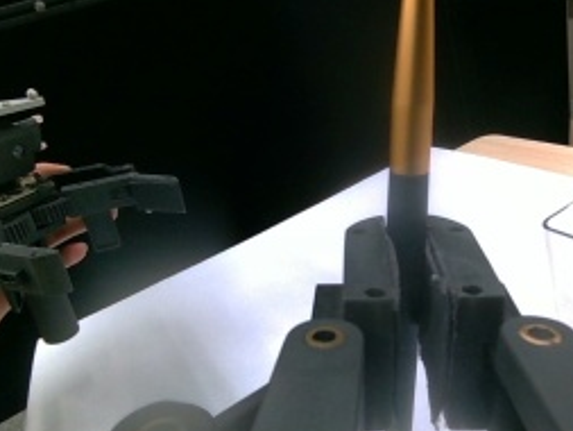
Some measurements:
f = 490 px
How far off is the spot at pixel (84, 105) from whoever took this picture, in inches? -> 36.9 in.
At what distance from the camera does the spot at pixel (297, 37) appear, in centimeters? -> Around 103.0 cm.
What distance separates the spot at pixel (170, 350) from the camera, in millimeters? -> I'd estimate 421 mm.
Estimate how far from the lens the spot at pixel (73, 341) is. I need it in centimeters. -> About 50.0 cm from the camera.
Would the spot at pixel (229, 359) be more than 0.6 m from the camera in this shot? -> nope
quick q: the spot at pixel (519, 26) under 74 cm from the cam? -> nope
